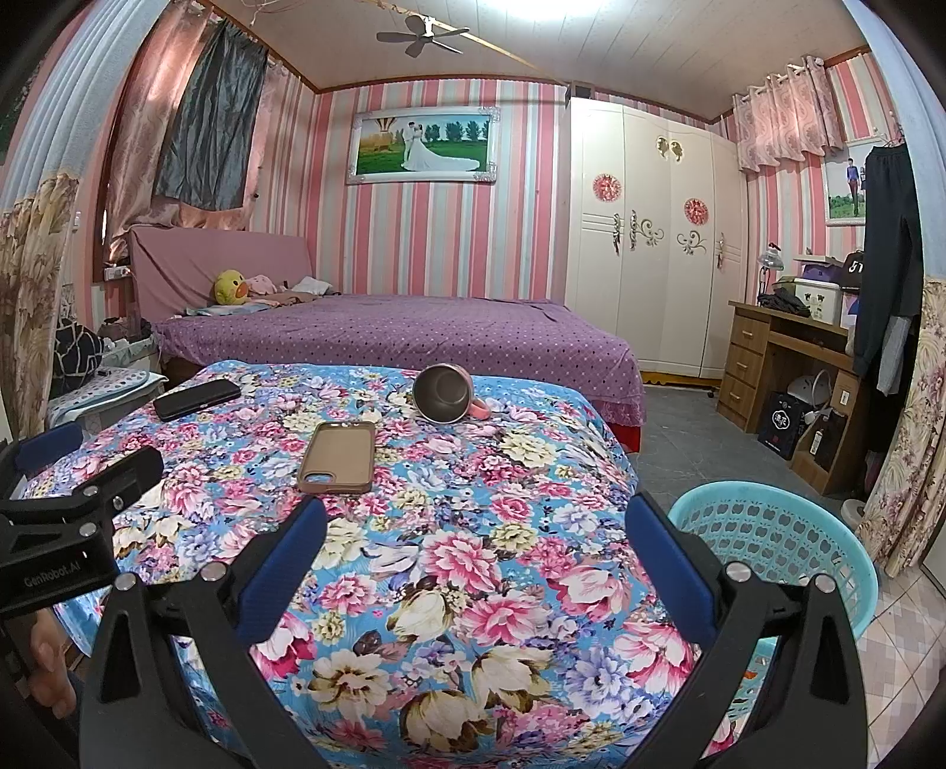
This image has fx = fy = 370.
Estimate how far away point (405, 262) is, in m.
3.007
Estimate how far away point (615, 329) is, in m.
2.476
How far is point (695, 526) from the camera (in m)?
0.316
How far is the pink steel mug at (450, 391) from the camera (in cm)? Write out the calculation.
Physical span ≈ 8.3 cm
Edges: (413, 397), (473, 389)
Span in pixels = √((473 − 413)² + (397 − 389)²) = 61 px
Distance = focal length × physical span ÷ span in pixels = 370 × 8.3 ÷ 61 = 50.3 cm
